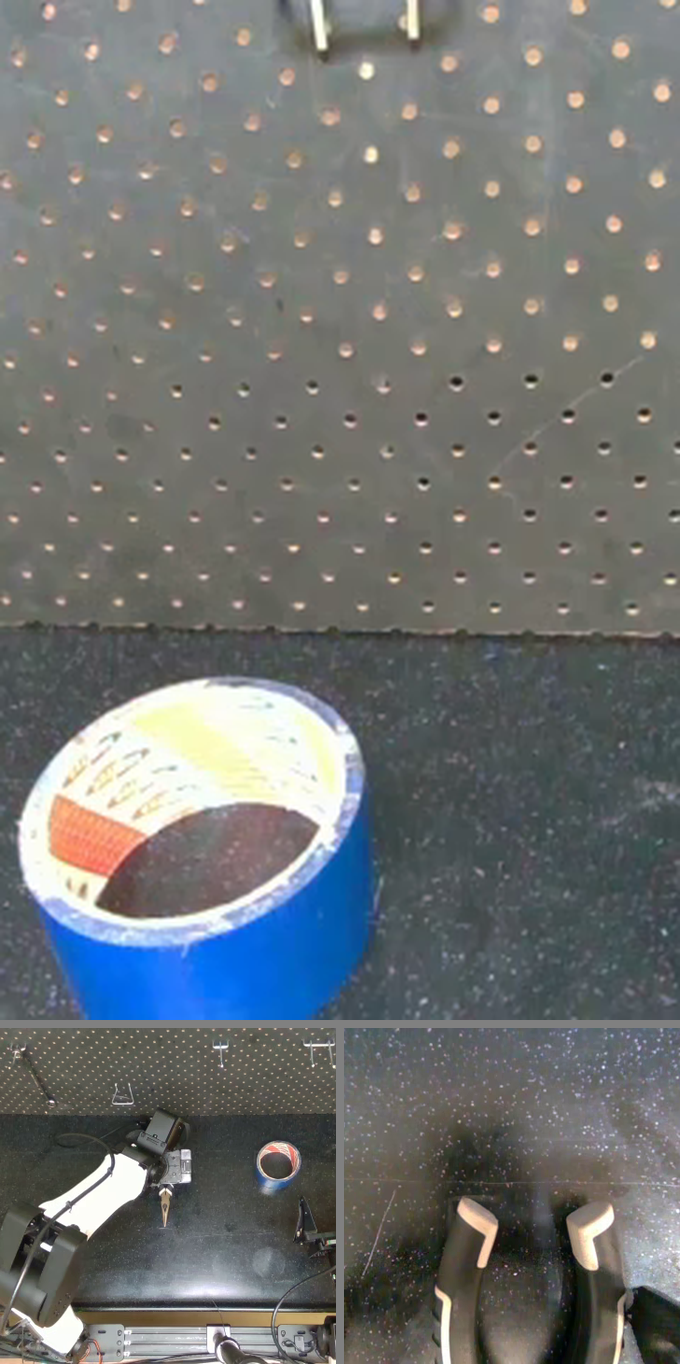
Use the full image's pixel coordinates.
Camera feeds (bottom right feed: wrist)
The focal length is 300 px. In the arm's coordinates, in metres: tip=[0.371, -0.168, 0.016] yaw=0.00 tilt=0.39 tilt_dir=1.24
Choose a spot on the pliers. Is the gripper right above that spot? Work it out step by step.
Pliers: at (463, 1280)
Going straight down, the gripper lands at: (483, 1308)
Error right in the image ~ -0.006 m
Error up in the image ~ 0.014 m
Image right, in the arm's axes = (cos(yaw), sin(yaw)) = (cos(0.00), sin(0.00)) = (1.000, 0.000)
Image up, in the arm's axes = (-sin(yaw), cos(yaw)) = (0.000, 1.000)
Move = error right * image right + error up * image up = -0.006 * (1.000, 0.000) + 0.014 * (0.000, 1.000) = (-0.006, 0.014) m
Target = tip + move = (0.371, -0.168) + (-0.006, 0.014) = (0.365, -0.154) m
Length of the move = sqrt((-0.006)**2 + 0.014**2) = 0.015 m
Lined up (within 0.02 m)? 0.015 < 0.02, so yes
